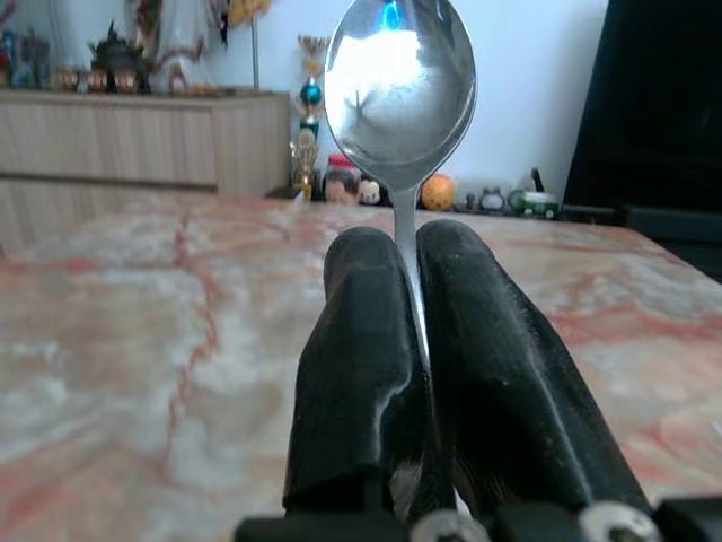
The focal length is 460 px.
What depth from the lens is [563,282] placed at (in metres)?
0.570

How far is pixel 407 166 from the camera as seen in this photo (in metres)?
0.111

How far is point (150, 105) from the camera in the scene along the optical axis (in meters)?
0.929

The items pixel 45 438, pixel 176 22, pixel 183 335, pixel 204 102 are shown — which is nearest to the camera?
pixel 45 438

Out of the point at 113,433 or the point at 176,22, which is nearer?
the point at 113,433

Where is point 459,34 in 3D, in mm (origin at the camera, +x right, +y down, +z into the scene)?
(25, -58, 110)

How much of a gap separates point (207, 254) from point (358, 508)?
1.882ft

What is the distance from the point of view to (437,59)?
11.0 cm

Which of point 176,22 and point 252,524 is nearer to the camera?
point 252,524

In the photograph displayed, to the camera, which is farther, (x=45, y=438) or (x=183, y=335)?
(x=183, y=335)

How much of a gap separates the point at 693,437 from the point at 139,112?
103.0 centimetres

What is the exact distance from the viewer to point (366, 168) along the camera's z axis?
11.5 cm

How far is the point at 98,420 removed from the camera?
30.3cm

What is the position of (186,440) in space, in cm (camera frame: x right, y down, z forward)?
(-11.0, 10.9, 29.0)

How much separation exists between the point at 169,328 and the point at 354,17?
1.216 feet

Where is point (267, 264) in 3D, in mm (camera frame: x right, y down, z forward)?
(-114, -5, 574)

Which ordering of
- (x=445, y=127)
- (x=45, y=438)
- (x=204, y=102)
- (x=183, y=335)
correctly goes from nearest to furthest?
(x=445, y=127)
(x=45, y=438)
(x=183, y=335)
(x=204, y=102)

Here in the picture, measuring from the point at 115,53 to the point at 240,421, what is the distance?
99.1 cm

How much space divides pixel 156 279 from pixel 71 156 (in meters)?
0.679

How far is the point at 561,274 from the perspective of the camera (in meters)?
0.594

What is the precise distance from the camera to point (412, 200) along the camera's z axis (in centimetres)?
11.0

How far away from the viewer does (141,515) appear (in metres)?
0.240

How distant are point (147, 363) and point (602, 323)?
438mm
